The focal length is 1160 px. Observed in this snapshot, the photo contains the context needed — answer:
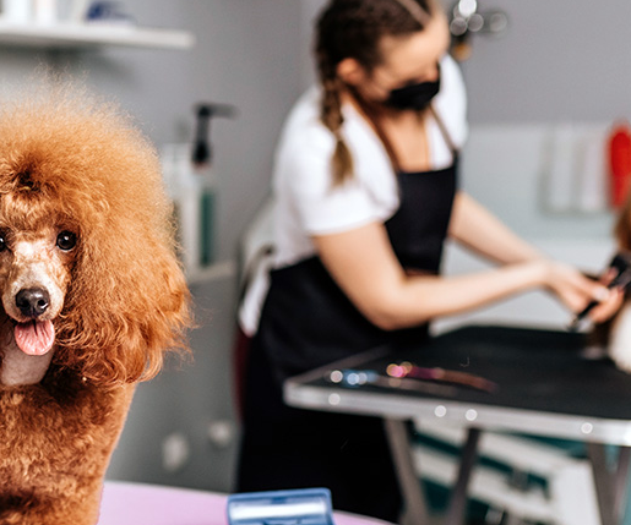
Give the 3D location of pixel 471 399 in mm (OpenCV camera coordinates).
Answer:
(231, 205, 1742)

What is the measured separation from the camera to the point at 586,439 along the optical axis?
1.68 metres

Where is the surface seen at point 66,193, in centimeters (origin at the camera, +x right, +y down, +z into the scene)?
(-18, -5, 82)

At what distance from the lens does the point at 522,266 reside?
6.74ft

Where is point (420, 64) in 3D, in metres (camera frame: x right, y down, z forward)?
(0.17, -0.33, 1.97)

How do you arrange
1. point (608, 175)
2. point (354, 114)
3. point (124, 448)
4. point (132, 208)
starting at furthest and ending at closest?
point (608, 175)
point (124, 448)
point (354, 114)
point (132, 208)

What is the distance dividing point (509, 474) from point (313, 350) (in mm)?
1538

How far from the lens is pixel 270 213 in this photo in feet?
10.6

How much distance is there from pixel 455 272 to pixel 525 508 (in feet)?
2.40

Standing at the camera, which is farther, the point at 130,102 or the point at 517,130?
the point at 517,130

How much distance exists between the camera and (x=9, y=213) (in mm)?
806

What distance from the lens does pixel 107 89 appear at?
2.75 meters

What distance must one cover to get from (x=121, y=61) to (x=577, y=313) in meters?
1.31

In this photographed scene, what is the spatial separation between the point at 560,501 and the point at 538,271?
1231mm

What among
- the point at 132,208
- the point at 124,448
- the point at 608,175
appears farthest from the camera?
the point at 608,175

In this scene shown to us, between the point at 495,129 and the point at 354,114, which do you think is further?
the point at 495,129

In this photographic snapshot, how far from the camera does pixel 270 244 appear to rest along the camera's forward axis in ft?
9.69

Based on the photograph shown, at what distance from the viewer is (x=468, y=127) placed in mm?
3537

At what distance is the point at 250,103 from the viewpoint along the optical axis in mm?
3436

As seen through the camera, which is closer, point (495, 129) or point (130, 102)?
point (130, 102)

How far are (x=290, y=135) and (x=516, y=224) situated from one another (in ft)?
5.28

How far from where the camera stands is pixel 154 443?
292 centimetres

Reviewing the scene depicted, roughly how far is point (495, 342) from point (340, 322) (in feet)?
1.30
